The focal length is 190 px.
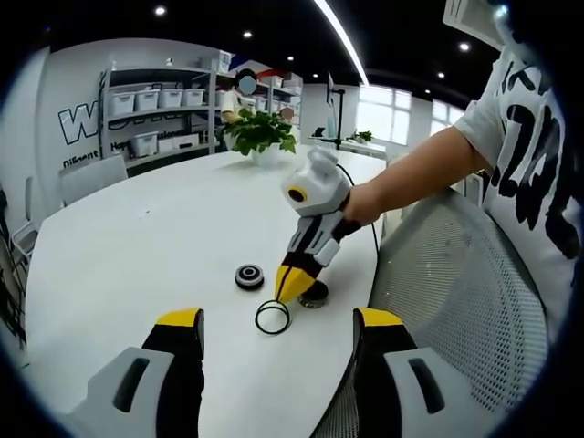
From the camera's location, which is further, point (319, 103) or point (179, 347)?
point (319, 103)

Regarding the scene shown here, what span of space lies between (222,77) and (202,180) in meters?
2.41

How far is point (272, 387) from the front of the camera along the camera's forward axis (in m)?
0.15

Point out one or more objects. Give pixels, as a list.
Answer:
- ring [272,318]

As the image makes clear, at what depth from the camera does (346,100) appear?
4.51m

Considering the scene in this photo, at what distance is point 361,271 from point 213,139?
2713 millimetres

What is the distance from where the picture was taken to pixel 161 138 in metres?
2.03

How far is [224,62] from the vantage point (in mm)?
1937

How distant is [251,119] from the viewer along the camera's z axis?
84.8 centimetres

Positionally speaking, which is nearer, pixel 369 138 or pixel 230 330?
pixel 230 330

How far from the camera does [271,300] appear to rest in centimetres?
25.3

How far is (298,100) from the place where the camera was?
418.2 cm

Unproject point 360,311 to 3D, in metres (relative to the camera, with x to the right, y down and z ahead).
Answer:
(0.043, 0.052, 0.098)

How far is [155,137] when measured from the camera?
174.4cm

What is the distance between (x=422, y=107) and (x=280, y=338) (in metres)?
5.97

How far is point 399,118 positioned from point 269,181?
5.29 metres

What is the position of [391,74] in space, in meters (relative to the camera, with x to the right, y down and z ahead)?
(2.513, -3.576, 3.127)
